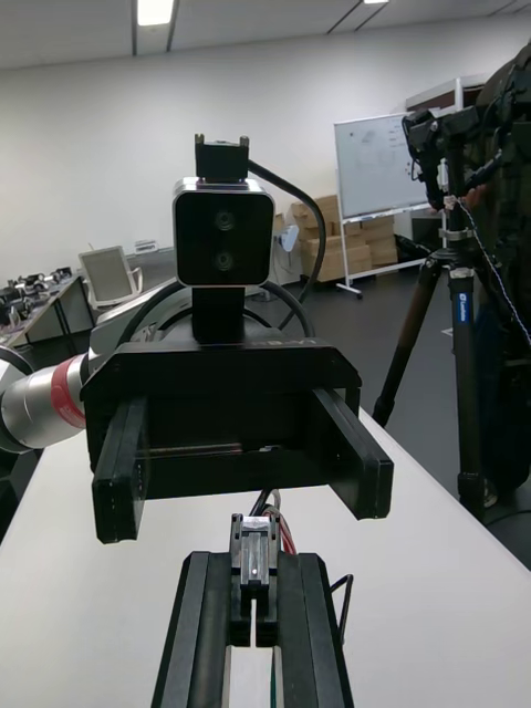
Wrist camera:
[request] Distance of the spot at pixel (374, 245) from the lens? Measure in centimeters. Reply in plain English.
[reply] The depth of the spot at pixel (374, 245) is 470.1 cm.
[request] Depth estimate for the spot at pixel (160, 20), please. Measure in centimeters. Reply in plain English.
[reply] The camera sees the spot at pixel (160, 20) at a depth of 385.4 cm.
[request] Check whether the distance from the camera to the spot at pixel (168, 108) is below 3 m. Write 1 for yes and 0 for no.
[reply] 0
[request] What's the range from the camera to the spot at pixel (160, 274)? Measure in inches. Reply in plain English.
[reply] In camera coordinates, the spot at pixel (160, 274) has a depth of 186.7 in.
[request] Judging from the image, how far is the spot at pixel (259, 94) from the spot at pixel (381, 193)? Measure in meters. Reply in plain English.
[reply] The direct distance between the spot at pixel (259, 94) and the spot at pixel (381, 193) works out to 1.665 m.
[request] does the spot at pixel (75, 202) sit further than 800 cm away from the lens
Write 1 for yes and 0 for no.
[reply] 0
